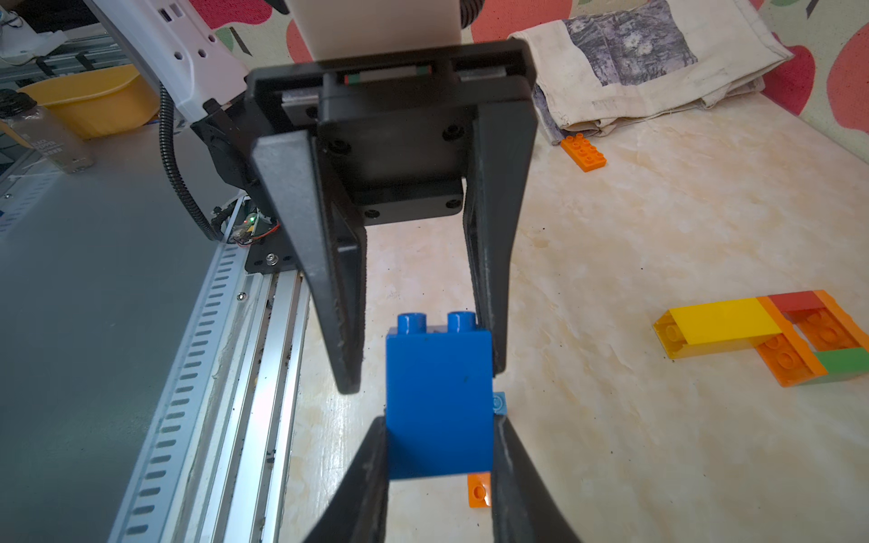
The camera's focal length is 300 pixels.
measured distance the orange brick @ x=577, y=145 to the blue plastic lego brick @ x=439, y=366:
17.1 inches
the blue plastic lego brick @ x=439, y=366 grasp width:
1.2 inches
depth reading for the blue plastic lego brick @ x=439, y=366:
3.6 inches
